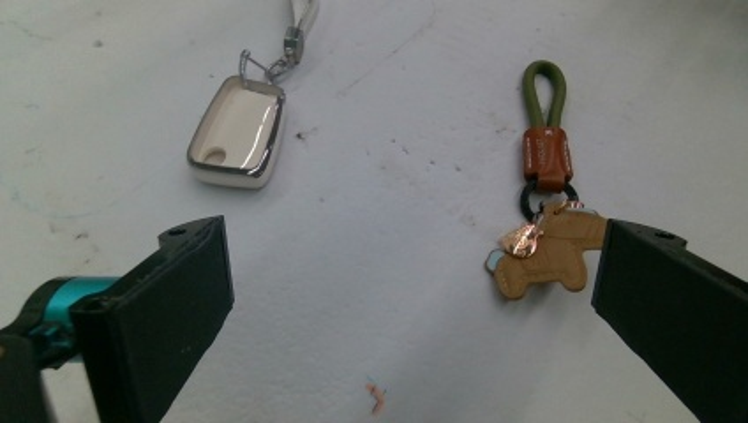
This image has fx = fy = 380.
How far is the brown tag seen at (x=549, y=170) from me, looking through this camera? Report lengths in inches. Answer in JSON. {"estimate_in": 7.6}
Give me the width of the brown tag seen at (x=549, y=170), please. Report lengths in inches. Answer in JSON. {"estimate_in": 0.9}
